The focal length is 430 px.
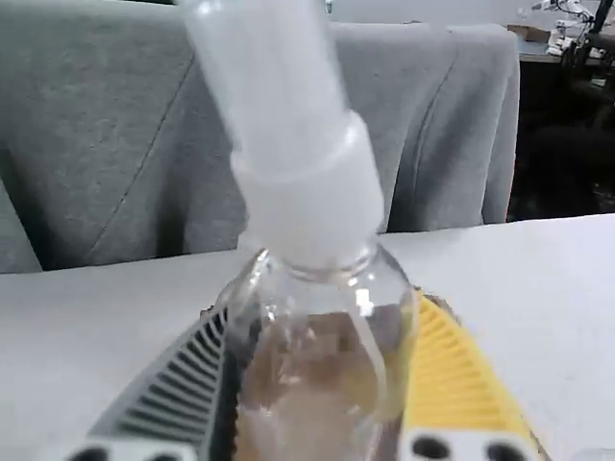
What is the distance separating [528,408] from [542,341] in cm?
8.0

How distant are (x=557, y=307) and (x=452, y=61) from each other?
0.828ft

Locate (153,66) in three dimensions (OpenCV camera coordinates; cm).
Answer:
(-11.1, -11.7, 31.0)

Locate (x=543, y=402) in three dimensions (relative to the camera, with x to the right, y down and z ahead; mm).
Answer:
(173, 127, 322)

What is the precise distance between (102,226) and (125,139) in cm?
8.6

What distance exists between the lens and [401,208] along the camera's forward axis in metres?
0.505

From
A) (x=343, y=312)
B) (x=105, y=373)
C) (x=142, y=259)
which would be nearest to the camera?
(x=343, y=312)

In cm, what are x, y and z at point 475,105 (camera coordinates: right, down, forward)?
(16.0, -12.1, 42.0)

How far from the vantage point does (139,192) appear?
36.6 cm

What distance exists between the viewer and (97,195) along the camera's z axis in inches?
14.11

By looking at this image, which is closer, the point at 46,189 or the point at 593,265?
the point at 46,189

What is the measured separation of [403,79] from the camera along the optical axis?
377 mm

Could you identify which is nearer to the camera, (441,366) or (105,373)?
(441,366)

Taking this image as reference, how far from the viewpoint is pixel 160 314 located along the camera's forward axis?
370 mm

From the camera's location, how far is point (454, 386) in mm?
88

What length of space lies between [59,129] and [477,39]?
0.358m

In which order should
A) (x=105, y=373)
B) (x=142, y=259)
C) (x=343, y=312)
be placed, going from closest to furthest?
1. (x=343, y=312)
2. (x=105, y=373)
3. (x=142, y=259)

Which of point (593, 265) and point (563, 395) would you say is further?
point (593, 265)

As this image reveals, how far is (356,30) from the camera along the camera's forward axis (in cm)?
36.3

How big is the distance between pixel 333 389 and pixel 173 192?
12.36 inches

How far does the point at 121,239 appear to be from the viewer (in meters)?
0.390

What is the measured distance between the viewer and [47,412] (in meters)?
0.280

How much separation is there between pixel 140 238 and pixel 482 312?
0.324 meters
